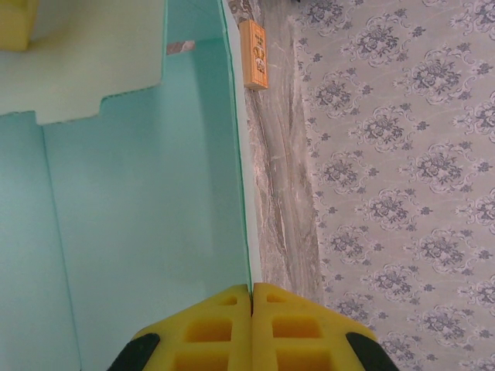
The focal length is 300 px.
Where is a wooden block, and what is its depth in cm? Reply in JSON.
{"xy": [253, 38], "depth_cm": 28.6}
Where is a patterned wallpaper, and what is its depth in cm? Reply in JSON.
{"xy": [397, 73], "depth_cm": 39.4}
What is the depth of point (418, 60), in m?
0.380
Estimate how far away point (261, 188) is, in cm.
31.7
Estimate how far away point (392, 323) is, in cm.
47.0
